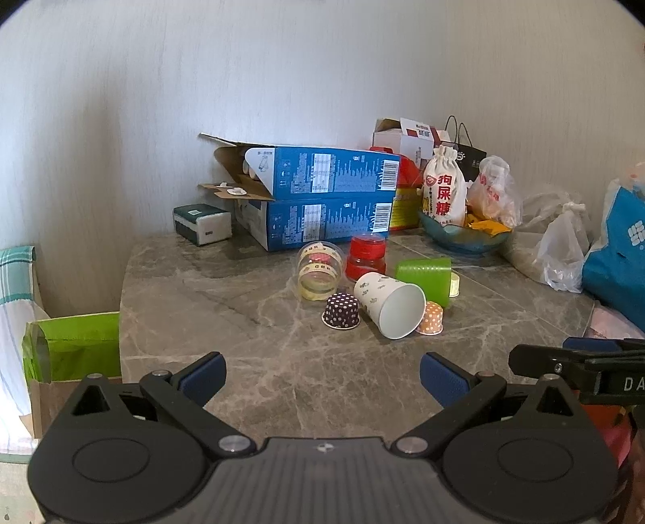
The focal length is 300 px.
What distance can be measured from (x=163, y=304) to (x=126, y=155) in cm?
42.4

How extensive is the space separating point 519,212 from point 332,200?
1.474 ft

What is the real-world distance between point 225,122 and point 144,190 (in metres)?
0.258

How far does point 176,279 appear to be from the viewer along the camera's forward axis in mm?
462

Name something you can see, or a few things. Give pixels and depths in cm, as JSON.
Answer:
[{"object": "marble table", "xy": [226, 306], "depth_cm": 40.3}]

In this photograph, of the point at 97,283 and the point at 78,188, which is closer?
the point at 78,188

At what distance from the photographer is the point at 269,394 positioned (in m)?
0.271

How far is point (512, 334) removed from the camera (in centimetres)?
37.4

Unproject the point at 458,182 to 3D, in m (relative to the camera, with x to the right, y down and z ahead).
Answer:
(0.306, -0.235, 0.598)

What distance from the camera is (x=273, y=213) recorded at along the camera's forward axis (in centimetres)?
54.6

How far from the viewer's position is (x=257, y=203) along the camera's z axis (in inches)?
22.51

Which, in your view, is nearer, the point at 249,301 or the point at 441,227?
the point at 249,301

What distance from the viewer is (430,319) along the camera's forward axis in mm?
365

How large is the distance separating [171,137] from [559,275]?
0.928m

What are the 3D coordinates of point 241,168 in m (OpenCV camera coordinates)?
(-0.199, -0.296, 0.690)

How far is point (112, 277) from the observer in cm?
63.8

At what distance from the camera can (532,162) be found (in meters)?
0.768

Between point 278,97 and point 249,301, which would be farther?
point 278,97
